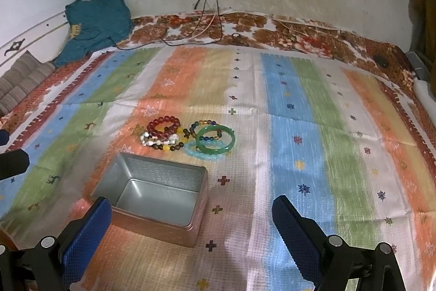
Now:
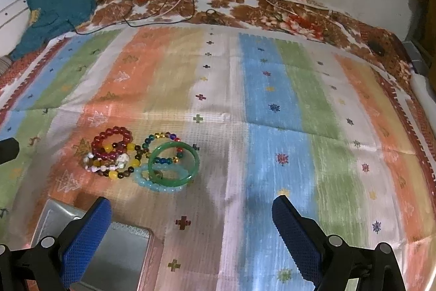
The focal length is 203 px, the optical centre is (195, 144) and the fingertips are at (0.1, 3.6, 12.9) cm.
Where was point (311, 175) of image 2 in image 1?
[321, 153]
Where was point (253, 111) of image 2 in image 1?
[274, 109]
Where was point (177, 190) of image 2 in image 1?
[219, 157]
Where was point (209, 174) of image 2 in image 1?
[243, 148]
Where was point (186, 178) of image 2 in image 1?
[225, 149]
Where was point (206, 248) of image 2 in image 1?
[243, 197]
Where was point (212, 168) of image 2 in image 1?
[245, 144]
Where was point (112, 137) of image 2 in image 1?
[163, 123]
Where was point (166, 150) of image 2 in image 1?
[209, 132]
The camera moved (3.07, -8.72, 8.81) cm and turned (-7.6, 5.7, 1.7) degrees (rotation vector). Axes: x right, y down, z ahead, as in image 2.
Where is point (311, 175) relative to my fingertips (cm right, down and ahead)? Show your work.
In image 1: (321, 153)
Lens distortion: too large to triangulate
Estimated depth ~ 28.1 cm
Right of the camera ~ 18.3 cm
Down from the camera ~ 4.9 cm
Offset = (right, down, depth) - fingertips = (18.3, 4.9, 28.1) - (0.1, 3.6, 12.9) = (18.2, 1.3, 15.2) cm
Between the fingers? no
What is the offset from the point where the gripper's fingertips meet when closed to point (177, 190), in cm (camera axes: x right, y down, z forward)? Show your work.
In image 1: (219, 157)
Lens distortion: small
Without the rotation = (219, 157) rotated by (7.6, -5.7, -1.7) degrees = (199, 130)
Parallax in y = 130 - 190 = -60 px
Pixels from centre = 130 - 144 = -14 px
Depth = (focal length * move down - pixels from centre * move ahead) / parallax = (203 * (-8.72) - (-14) * 8.81) / (-60) = (-1770.16 - (-123.34)) / (-60) = -1646.82 / (-60) = 27.4 cm
Right of the camera = (x - centre x) * depth / focal length = (177 - 195) * 27.4 / 203 = -2.4 cm
Down from the camera = (y - centre y) * depth / focal length = (190 - 144) * 27.4 / 203 = 6.2 cm
Offset = (right, down, depth) - fingertips = (-2.4, 6.2, 27.4) - (0.1, 3.6, 12.9) = (-2.5, 2.6, 14.5) cm
Between the fingers? no
